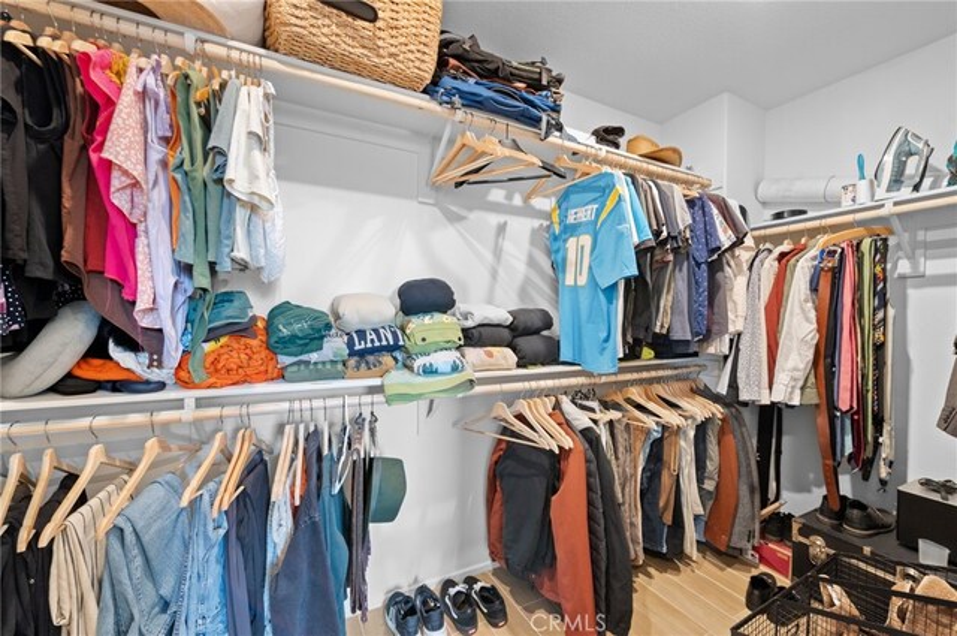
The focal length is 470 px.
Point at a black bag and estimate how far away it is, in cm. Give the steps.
Location: (497, 66)
Edges: (438, 47), (561, 86)
Span in the image = sqrt((561 - 438)^2 + (86 - 47)^2) = 129 px
Real span: about 41.9 cm
Distance from the camera = focal length * real span / span in the image = 470 * 41.9 / 129 = 152.7 cm
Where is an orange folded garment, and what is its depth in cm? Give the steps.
Location: (234, 361)
Edges: (177, 377), (274, 353)
Span in the image = sqrt((274 - 177)^2 + (377 - 353)^2) = 100 px
Real span: about 26.4 cm
Distance from the camera = focal length * real span / span in the image = 470 * 26.4 / 100 = 124.1 cm
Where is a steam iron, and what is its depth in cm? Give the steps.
Location: (902, 163)
Edges: (884, 198), (917, 135)
Span in the image = sqrt((917 - 884)^2 + (198 - 135)^2) = 71 px
Real span: about 26.4 cm
Distance from the camera = focal length * real span / span in the image = 470 * 26.4 / 71 = 174.8 cm
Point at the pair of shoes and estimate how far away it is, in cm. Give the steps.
Location: (856, 518)
Edges: (817, 511), (893, 524)
Span in the image = sqrt((893 - 817)^2 + (524 - 511)^2) = 77 px
Real span: about 27.6 cm
Distance from the camera = focal length * real span / span in the image = 470 * 27.6 / 77 = 168.5 cm
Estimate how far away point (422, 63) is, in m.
1.354
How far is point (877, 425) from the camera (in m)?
1.726
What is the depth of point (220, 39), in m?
1.182
